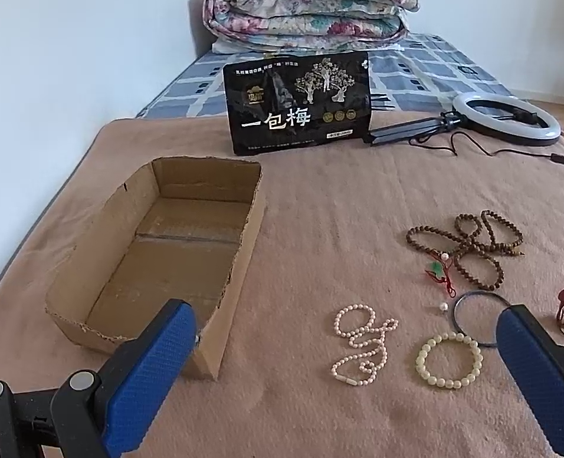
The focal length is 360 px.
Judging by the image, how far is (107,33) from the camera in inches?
24.73

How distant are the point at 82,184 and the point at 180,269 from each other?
291 mm

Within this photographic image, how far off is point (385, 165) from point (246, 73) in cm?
25.5

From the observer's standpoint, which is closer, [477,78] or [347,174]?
[347,174]

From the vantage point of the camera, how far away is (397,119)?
637 mm

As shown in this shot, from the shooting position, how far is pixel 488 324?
0.305 m

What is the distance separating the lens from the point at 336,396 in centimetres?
27.6

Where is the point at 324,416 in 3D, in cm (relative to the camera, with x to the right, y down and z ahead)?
(2.8, 15.1, 26.3)

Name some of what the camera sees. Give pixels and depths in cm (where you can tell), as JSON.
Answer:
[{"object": "small red-corded green pendant", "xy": [439, 270], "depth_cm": 36.3}, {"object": "white pearl necklace", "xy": [360, 344]}, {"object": "pinkish-brown blanket", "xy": [459, 183], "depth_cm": 48.5}, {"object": "open cardboard box", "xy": [246, 236], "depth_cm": 35.4}, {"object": "cream bead bracelet", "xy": [448, 358]}, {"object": "thin blue bangle", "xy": [479, 312]}]

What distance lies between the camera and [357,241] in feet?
1.350

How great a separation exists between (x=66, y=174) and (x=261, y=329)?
0.471 m

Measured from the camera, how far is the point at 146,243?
16.65 inches

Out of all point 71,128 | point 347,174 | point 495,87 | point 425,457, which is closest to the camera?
point 425,457

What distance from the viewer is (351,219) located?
441 millimetres

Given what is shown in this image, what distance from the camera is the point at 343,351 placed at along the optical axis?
0.307 m

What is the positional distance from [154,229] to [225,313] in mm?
186

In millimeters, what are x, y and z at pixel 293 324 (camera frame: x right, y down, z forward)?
(9, 89, 333)

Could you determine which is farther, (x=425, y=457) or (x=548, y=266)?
(x=548, y=266)
